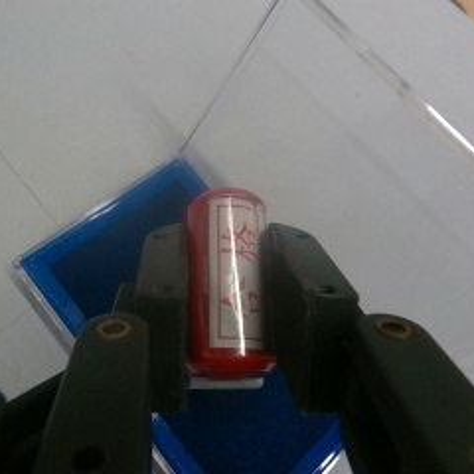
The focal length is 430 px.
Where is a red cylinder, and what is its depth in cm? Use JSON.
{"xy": [226, 212], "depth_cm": 9.7}
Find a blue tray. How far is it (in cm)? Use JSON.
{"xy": [239, 431], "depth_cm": 15.9}
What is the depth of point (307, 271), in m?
0.080
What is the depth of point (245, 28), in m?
0.249
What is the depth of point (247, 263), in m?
0.093
